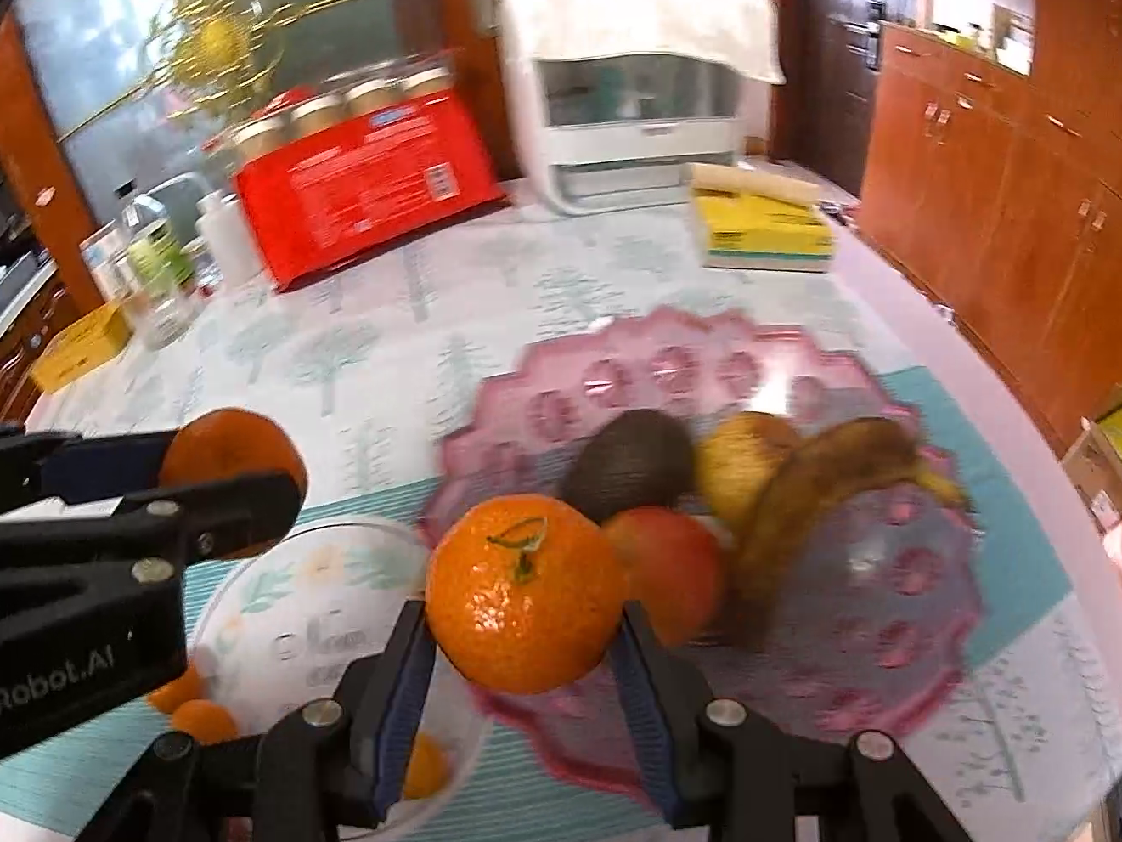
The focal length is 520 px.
What's the mandarin at 527,584's width?
[a] 4.3 cm [b] 6.2 cm
a
When you look at this photo, can you tell me which of the two, the pink fruit tray or the mandarin at 527,584, is positioned farther away from the camera that took it?
[a] the mandarin [b] the pink fruit tray
b
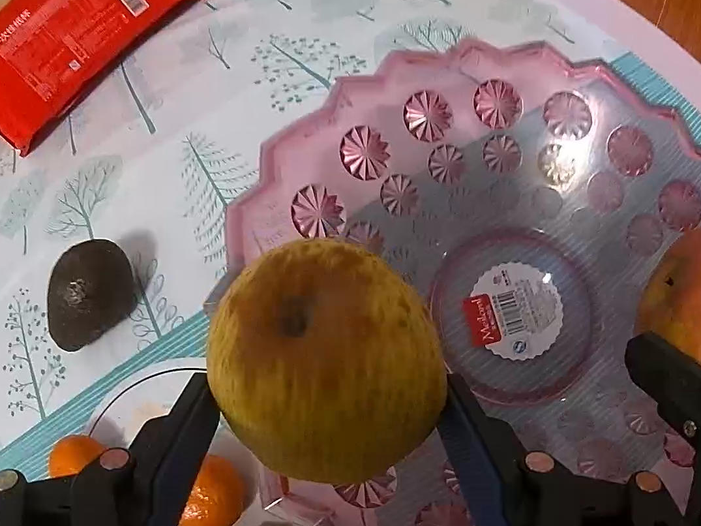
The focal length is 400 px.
What's the yellow fruit at 325,361's width?
[a] 13.1 cm [b] 6.2 cm
b
When you look at this photo, can you tell me which of the two, the yellow fruit at 325,361 or the pink patterned fruit tray, is positioned farther away from the camera that took it?
[a] the pink patterned fruit tray [b] the yellow fruit
a
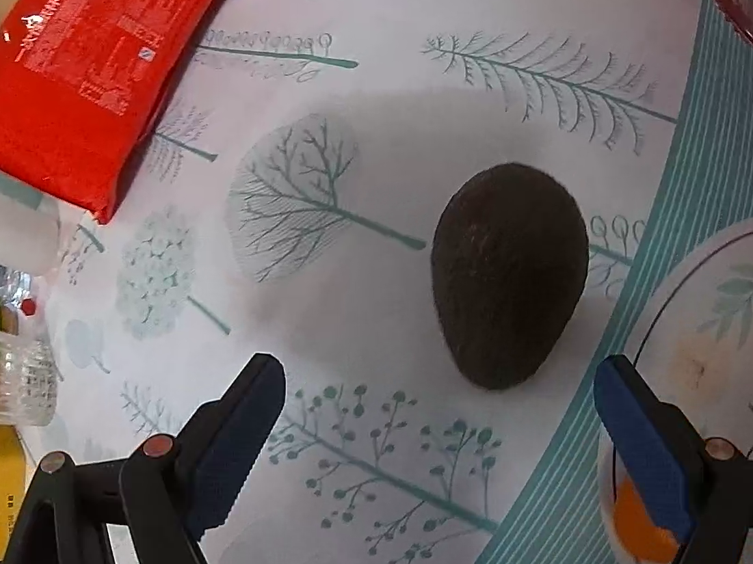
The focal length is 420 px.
What's the dark avocado at 511,243's width?
[a] 10.0 cm [b] 18.5 cm [c] 2.9 cm [d] 5.4 cm
d
